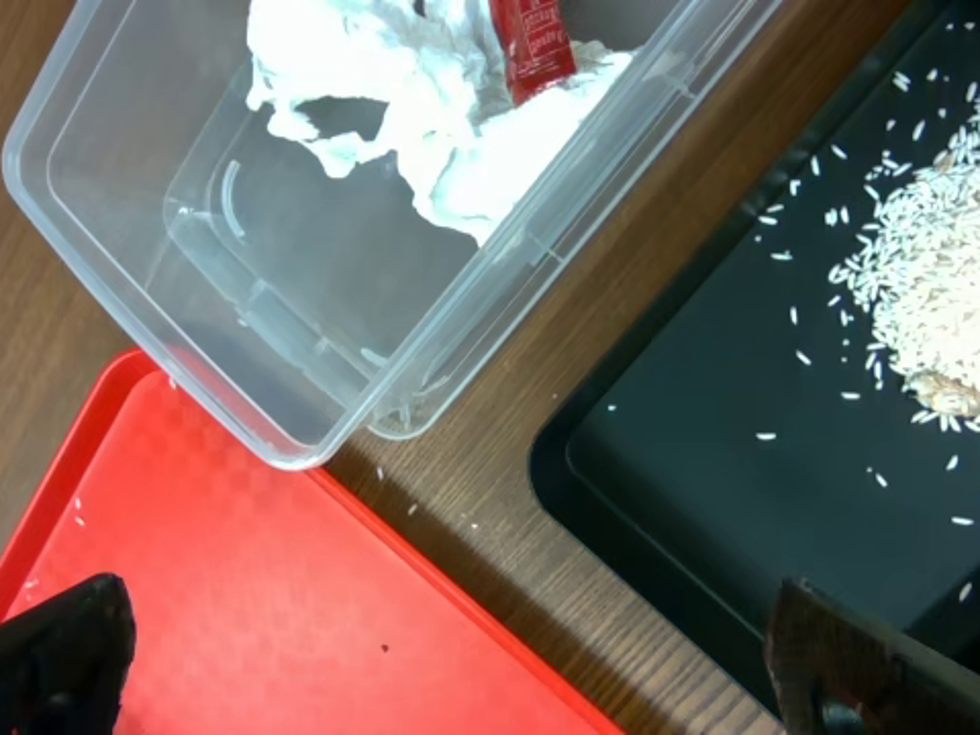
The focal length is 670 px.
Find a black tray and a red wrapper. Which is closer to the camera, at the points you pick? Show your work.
Black tray: pixel (715, 511), depth ≈ 27.9 cm
Red wrapper: pixel (544, 60), depth ≈ 25.4 cm
Compare the depths: 25.4 < 27.9
Closer: red wrapper
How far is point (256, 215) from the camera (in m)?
0.337
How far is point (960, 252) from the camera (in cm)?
24.5
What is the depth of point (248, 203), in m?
0.338
